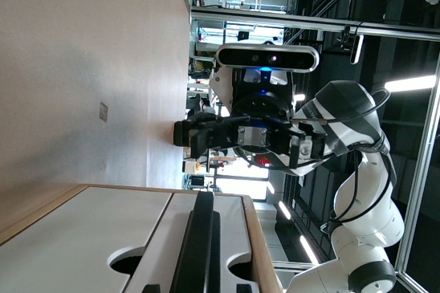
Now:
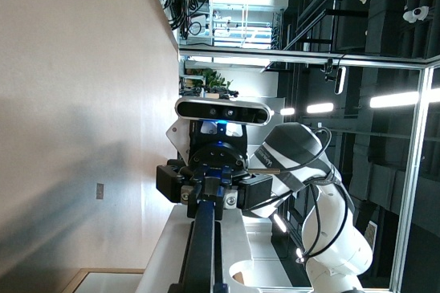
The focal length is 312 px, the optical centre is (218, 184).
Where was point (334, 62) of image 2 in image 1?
[351, 30]
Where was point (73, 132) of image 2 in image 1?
[77, 29]
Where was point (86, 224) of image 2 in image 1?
[88, 138]
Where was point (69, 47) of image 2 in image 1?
out of view
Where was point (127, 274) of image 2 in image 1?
[129, 189]
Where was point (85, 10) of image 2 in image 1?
out of view
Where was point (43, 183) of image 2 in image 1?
[43, 66]
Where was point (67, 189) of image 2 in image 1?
[69, 89]
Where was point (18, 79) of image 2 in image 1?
out of view
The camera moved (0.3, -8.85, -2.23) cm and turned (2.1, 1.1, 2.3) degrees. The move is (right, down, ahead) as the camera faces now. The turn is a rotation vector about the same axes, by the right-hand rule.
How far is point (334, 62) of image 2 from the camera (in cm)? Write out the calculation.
Match in image 1: (351, 30)
Lens distortion: small
With the camera's turn undone = (351, 30) rotated by (-2.1, -1.1, -2.3) degrees = (336, 40)
Shift in y = 40 − 62 = -22 px
Pixels from centre = 40 − 184 = -144 px
Depth = (focal length × move down − pixels from centre × move ahead) / shift = (312 × (-8.85) − (-144) × (-2.23)) / (-22) = (-2761.2 − 321.12) / (-22) = -3082.32 / (-22) = 140.1 cm
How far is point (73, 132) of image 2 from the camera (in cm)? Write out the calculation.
Match in image 1: (77, 29)
Lens distortion: small
With the camera's turn undone = (77, 29) rotated by (-2.1, -1.1, -2.3) degrees = (66, 47)
Shift in y = 47 − 132 = -85 px
Pixels from centre = 47 − 184 = -137 px
Depth = (focal length × move down − pixels from centre × move ahead) / shift = (312 × (-8.85) − (-137) × (-2.23)) / (-85) = (-2761.2 − 305.51) / (-85) = -3066.71 / (-85) = 36.1 cm
